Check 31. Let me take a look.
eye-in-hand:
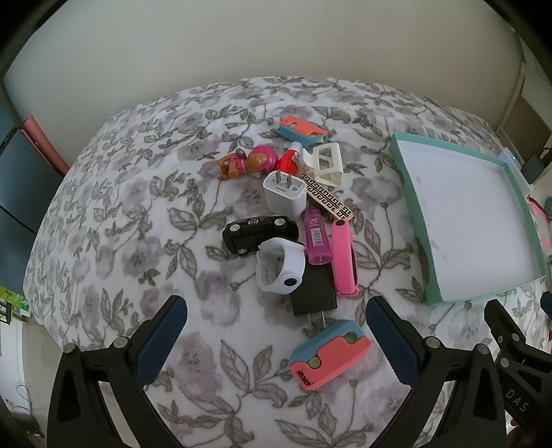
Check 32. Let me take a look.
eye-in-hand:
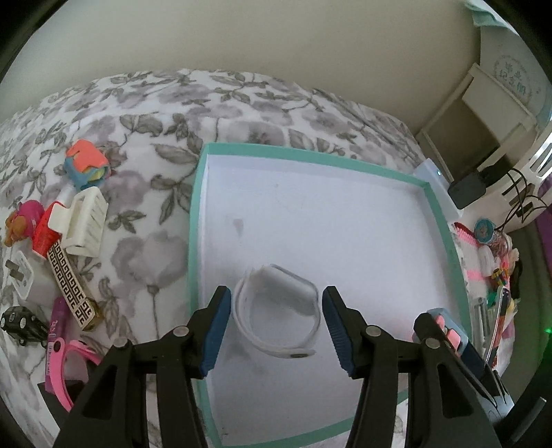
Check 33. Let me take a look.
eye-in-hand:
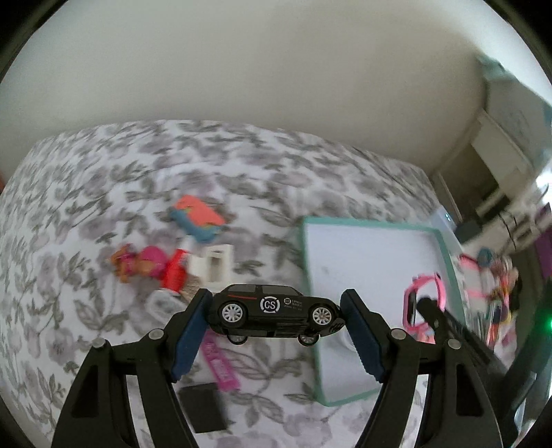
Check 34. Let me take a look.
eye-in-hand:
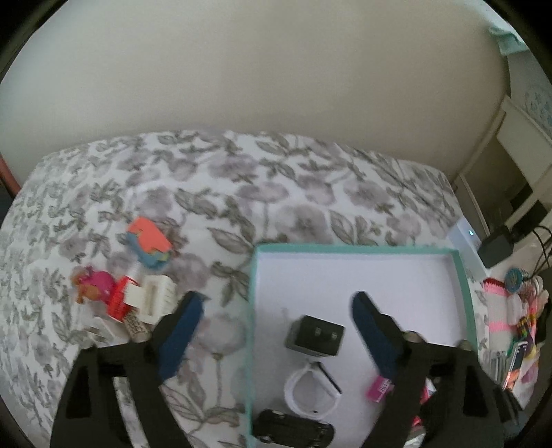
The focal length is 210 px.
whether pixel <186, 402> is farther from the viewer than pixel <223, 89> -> No
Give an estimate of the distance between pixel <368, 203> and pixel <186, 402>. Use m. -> approx 0.345 m
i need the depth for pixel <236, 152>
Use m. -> Around 0.329 m.
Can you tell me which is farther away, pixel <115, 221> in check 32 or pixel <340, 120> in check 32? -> Pixel <340, 120> in check 32 is further away.
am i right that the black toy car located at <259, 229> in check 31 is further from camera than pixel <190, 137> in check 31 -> No
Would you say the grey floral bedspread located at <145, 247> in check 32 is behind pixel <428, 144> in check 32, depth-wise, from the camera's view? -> No
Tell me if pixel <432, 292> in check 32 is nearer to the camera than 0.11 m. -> No
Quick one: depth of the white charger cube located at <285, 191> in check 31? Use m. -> About 0.201 m from the camera.
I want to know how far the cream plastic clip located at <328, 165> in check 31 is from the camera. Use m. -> It's roughly 0.232 m from the lens.
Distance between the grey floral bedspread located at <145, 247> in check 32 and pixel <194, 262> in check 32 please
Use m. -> approx 0.054 m
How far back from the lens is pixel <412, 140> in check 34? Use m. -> Roughly 0.361 m.
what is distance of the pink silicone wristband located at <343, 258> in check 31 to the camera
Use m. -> Its depth is about 0.160 m.
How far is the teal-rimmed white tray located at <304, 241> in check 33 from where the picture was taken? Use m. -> Somewhere near 0.257 m.
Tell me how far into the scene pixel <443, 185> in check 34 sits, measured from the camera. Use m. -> Approximately 0.342 m.
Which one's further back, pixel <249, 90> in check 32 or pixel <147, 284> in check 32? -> The more distant is pixel <249, 90> in check 32.
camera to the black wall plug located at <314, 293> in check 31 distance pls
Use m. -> The depth is 0.169 m.
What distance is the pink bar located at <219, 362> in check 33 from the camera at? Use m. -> Maybe 0.186 m.
